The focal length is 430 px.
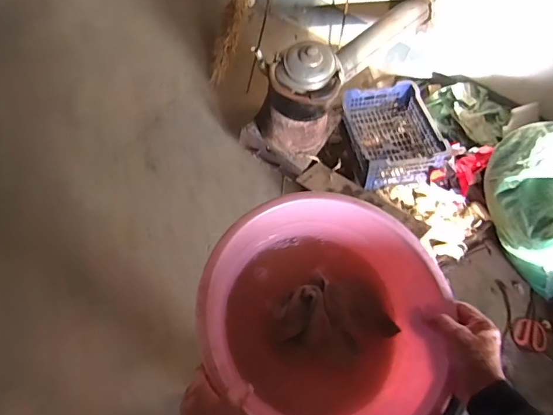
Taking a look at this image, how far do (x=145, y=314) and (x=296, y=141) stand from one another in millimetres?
766

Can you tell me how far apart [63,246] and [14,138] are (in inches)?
20.19

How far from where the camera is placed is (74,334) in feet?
4.542

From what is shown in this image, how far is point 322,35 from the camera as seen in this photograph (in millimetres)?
1848

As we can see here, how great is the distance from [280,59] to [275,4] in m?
0.734

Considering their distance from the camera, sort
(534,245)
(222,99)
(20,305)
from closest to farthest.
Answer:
(534,245) → (20,305) → (222,99)

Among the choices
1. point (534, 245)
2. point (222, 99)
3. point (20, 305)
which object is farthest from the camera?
point (222, 99)

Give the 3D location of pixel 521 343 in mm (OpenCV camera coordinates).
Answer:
(793, 444, 1471)

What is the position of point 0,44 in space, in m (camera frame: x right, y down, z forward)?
(-1.164, -0.686, 1.717)

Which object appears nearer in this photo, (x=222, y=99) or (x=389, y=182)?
(x=389, y=182)

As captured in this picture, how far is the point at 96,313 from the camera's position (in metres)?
1.412

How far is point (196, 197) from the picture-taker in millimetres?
1556

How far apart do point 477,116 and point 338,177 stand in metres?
0.552

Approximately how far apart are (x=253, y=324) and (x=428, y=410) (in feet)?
0.889

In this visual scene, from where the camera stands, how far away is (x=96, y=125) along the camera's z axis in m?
1.636

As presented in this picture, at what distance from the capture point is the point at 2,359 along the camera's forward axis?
4.350 ft

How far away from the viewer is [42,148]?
63.08 inches

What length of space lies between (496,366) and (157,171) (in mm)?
1307

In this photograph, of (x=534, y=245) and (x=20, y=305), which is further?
(x=20, y=305)

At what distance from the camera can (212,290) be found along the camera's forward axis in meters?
0.611

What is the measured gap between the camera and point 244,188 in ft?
5.243

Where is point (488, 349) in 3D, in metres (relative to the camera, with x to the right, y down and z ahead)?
(0.273, 0.184, 0.583)

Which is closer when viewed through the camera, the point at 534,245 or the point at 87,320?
the point at 534,245
